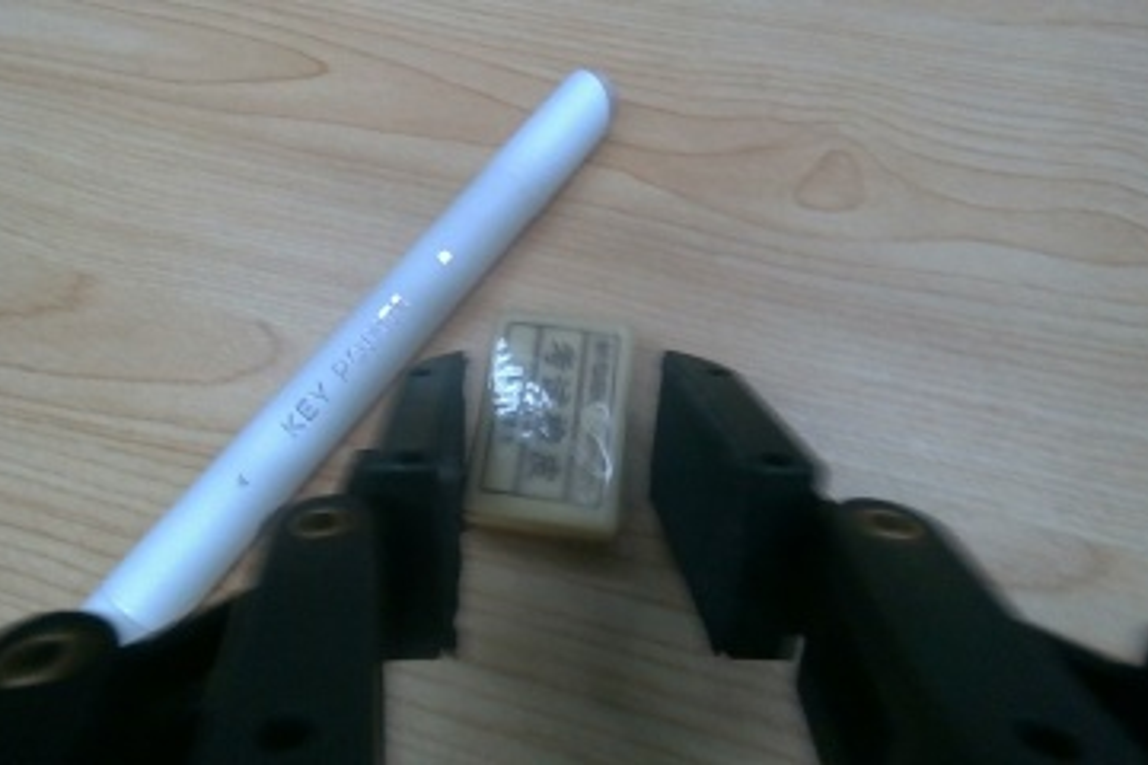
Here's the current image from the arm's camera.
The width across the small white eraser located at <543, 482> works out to 21 mm.
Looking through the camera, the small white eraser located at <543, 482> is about 100 mm away.
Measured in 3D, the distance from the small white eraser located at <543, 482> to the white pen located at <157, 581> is 58 mm.
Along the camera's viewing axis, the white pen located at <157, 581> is 101 mm out.
